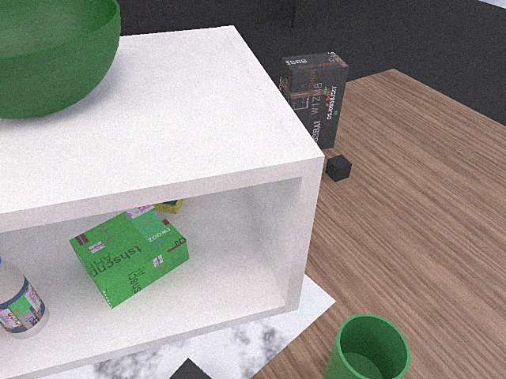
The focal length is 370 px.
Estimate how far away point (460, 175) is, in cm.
67.0
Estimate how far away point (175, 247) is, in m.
0.47
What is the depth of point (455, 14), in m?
3.84
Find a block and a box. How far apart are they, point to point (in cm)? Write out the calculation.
Block: pixel (337, 168), depth ≈ 63.4 cm
Box: pixel (315, 92), depth ≈ 63.3 cm
Gap in the image plane ≈ 13.5 cm
Depth gap = 63.4 − 63.3 = 0.1 cm
Distance = √(gap in the image plane² + depth gap²) = √(13.5² + 0.1²) = 13.5 cm
